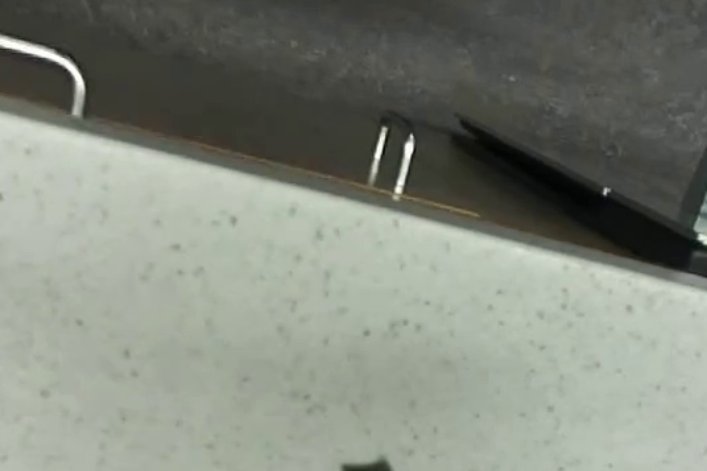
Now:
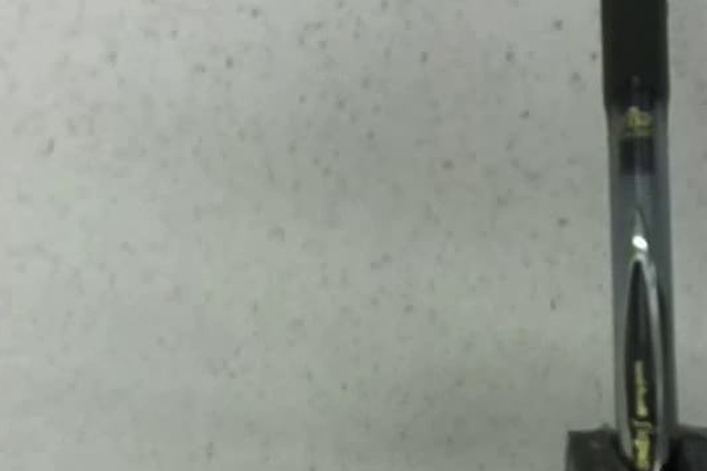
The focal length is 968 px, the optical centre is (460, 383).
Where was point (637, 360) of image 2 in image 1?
moved
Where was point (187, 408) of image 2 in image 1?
out of view
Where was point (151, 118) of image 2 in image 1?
out of view
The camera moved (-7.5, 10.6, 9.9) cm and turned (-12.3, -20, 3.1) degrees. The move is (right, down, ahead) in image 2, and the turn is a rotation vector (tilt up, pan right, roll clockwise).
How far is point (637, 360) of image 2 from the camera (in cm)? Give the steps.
In image 1: it moved, so can't triangulate
Depth: about 16.9 cm
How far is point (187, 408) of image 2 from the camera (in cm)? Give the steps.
In image 1: out of view, so can't triangulate
Depth: about 30.4 cm
